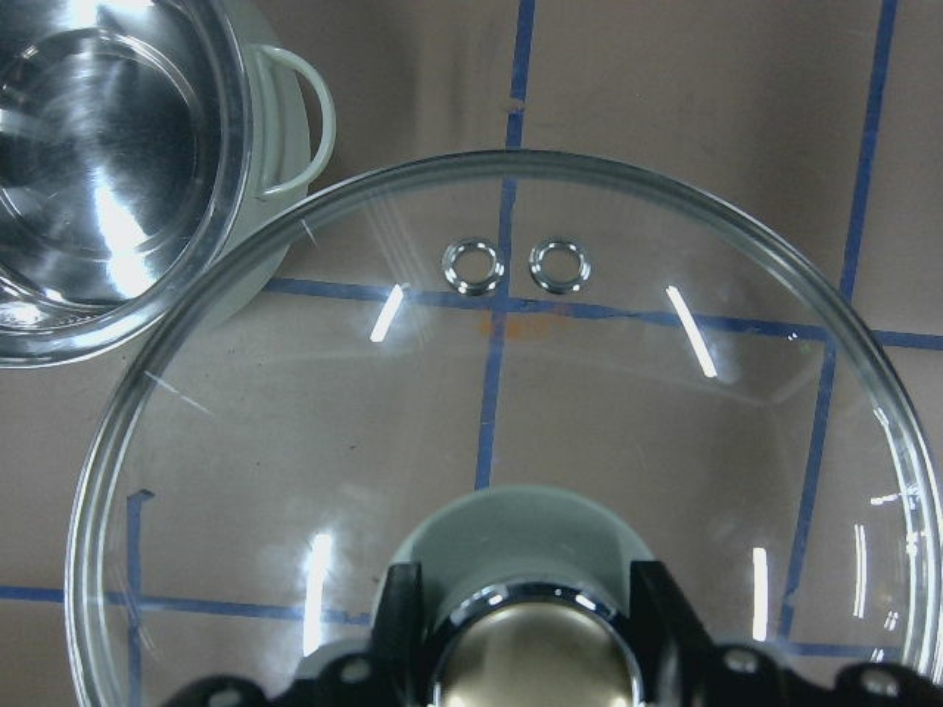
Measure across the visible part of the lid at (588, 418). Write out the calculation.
Real size ≈ 23.0 cm
Endpoints: (98, 435), (911, 408)
Size in the image = sqrt((911 - 98)^2 + (435 - 408)^2) = 813 px
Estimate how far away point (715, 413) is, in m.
0.470
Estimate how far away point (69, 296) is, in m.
0.400
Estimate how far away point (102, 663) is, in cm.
18.5
